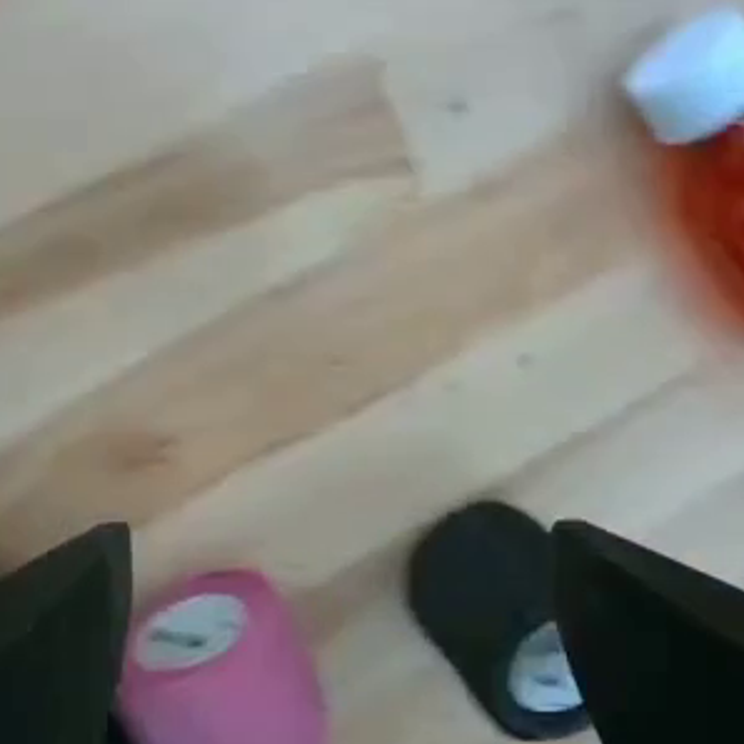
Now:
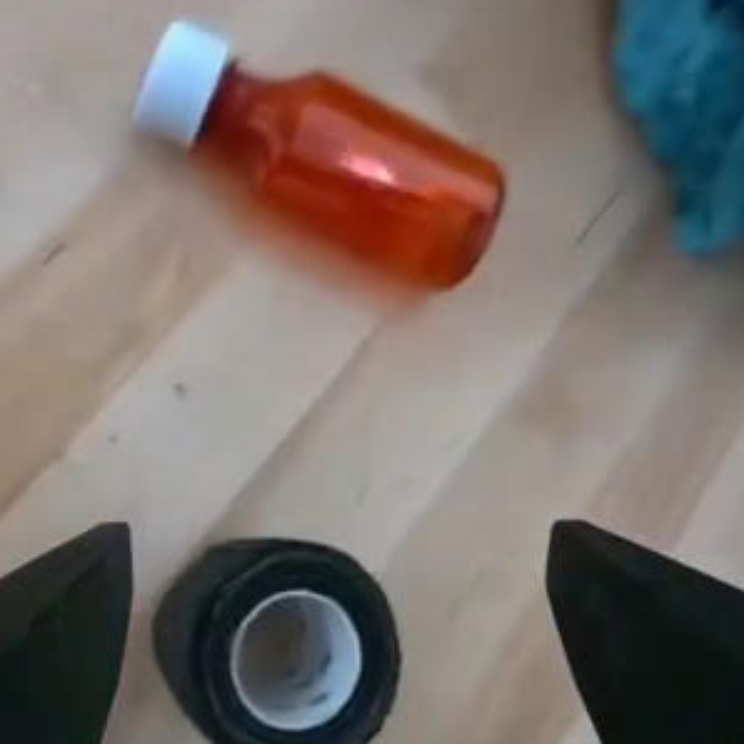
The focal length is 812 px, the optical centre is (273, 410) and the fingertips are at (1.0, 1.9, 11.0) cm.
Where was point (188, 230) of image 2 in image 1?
[602, 212]
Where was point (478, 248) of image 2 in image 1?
out of view
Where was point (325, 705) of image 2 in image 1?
[556, 691]
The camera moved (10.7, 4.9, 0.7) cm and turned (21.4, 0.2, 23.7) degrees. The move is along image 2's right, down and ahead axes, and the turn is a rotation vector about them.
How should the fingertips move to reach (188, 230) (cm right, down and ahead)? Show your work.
Same point in image 1: (602, 212)
Lens distortion: small
With the camera's turn undone = (602, 212) rotated by (-21.4, -0.2, -23.7) degrees = (542, 402)
Parallax in x = 542 - 188 = 354 px
Pixels from centre = 542 - 273 = 269 px
Depth = (focal length × move right - pixels from centre × move ahead) / parallax = (812 × 10.7 - 269 × 0.7) / 354 = (8688.4 - 188.3) / 354 = 8500.1 / 354 = 24.0 cm
Right of the camera = (x - centre x) × depth / focal length = (188 - 273) × 24.0 / 812 = -2.5 cm
Down from the camera = (y - centre y) × depth / focal length = (230 - 410) × 24.0 / 812 = -5.3 cm
From the fingertips = (right, down, depth) - fingertips = (-2.5, -5.3, 24.0) - (1.0, 1.9, 11.0) = (-3.5, -7.2, 13.0) cm
Between the fingers? no
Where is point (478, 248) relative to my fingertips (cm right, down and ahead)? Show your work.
Same point in image 1: out of view, so can't triangulate
Estimated depth ≈ 23.1 cm
Right of the camera = (x - centre x) × depth / focal length = (478 - 273) × 23.1 / 812 = 5.8 cm
Down from the camera = (y - centre y) × depth / focal length = (248 - 410) × 23.1 / 812 = -4.6 cm
From the fingertips = (right, down, depth) - fingertips = (5.8, -4.6, 23.1) - (1.0, 1.9, 11.0) = (4.8, -6.5, 12.1) cm
Between the fingers? no
